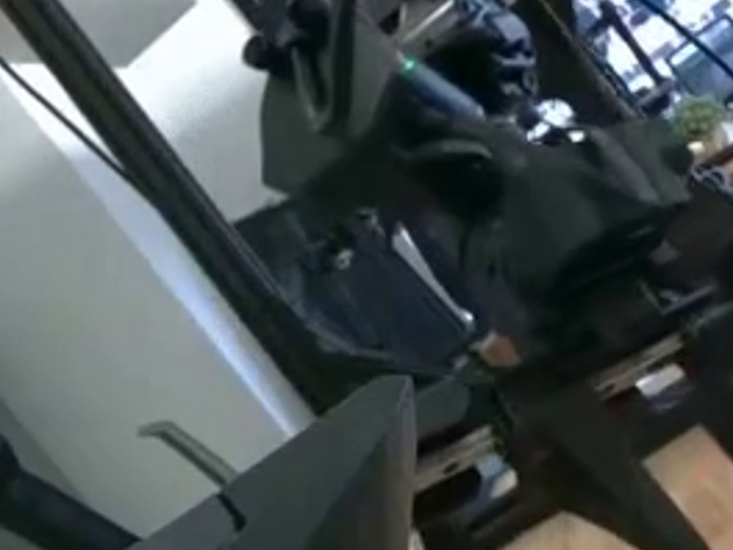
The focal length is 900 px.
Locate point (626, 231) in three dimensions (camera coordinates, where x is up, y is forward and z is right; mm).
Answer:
(14, 276, 81)

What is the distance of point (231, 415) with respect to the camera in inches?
146.34

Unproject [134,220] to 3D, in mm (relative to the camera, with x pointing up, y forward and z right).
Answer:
(215, 3763, -885)

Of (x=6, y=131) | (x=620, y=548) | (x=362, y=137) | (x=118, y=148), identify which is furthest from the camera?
(x=6, y=131)

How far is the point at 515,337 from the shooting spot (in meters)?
0.31

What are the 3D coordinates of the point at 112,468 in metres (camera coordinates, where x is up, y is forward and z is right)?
(-0.782, 3.923, -1.006)

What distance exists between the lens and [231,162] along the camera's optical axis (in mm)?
3991

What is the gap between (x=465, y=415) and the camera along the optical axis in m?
0.28

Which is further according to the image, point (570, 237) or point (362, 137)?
point (362, 137)

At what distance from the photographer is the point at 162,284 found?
3710 mm

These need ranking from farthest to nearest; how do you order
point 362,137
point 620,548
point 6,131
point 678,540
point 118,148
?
1. point 6,131
2. point 118,148
3. point 620,548
4. point 362,137
5. point 678,540

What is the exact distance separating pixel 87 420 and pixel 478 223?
3.82 metres

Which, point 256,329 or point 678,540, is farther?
point 256,329

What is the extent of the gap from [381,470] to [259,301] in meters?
0.74

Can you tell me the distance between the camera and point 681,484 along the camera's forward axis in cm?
65.7

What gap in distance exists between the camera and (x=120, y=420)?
12.709 ft

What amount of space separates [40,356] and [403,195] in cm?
386.2

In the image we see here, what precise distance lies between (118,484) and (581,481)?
12.709 feet

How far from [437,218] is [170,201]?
0.53 meters

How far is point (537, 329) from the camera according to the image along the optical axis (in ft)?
0.98

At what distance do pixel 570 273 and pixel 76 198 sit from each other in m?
3.68

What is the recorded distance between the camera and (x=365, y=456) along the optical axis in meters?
0.08

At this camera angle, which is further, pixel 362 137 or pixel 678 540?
pixel 362 137
